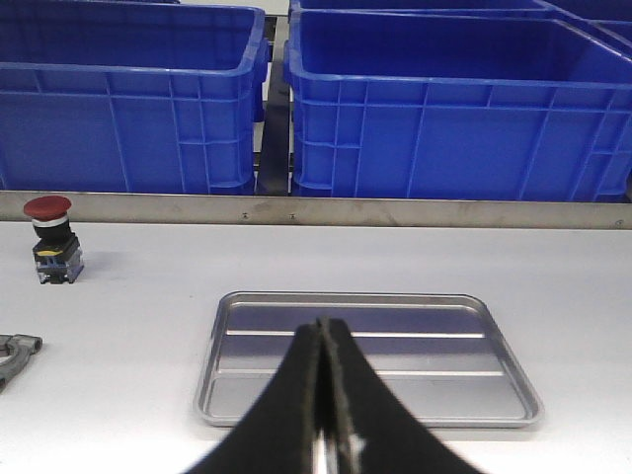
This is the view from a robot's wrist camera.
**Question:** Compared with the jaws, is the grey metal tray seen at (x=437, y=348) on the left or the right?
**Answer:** right

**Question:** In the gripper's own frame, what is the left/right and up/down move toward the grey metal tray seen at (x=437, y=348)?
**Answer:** 9.7 centimetres right / 16.2 centimetres down

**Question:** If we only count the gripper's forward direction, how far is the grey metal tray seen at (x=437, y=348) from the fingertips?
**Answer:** about 24.1 centimetres

